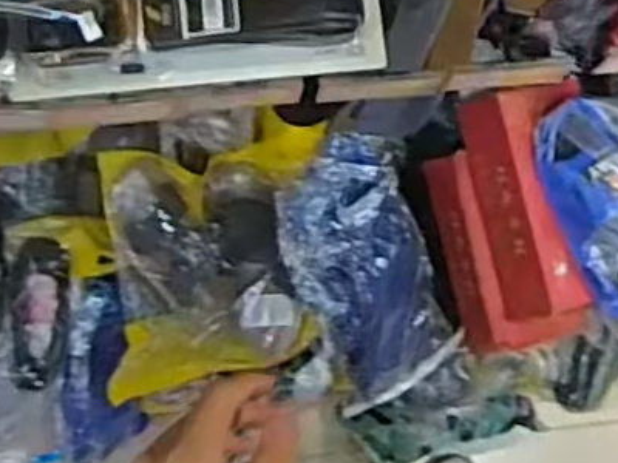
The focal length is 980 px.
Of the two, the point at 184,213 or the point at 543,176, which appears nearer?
the point at 543,176

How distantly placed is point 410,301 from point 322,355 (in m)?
0.143

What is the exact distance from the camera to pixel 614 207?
1.129m

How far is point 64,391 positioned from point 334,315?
0.384 m

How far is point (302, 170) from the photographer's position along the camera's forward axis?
4.187 ft

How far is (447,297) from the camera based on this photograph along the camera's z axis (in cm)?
134.5

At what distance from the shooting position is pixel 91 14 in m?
0.720

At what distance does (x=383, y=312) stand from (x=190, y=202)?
28.7cm

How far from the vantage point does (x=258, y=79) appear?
0.778m

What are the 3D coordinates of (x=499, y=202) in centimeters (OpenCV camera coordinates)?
(22.9, -3.5, 119.0)

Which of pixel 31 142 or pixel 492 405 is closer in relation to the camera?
pixel 31 142

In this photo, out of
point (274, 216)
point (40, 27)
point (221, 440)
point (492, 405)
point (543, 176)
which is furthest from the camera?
point (492, 405)

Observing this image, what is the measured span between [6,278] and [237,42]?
0.669m

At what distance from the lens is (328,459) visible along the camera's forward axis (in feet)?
5.375

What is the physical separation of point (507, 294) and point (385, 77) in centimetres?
49.6

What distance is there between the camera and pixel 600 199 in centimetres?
113.2

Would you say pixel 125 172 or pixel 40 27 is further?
pixel 125 172

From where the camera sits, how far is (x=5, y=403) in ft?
4.325

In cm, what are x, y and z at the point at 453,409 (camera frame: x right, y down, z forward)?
(21.3, 26.4, 146.3)

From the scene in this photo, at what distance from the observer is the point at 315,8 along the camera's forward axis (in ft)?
2.491

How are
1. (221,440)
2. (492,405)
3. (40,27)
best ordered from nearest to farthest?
(221,440), (40,27), (492,405)

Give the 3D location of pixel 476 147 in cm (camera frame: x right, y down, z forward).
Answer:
(20.3, -10.2, 119.8)

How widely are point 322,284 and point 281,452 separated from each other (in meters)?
0.822
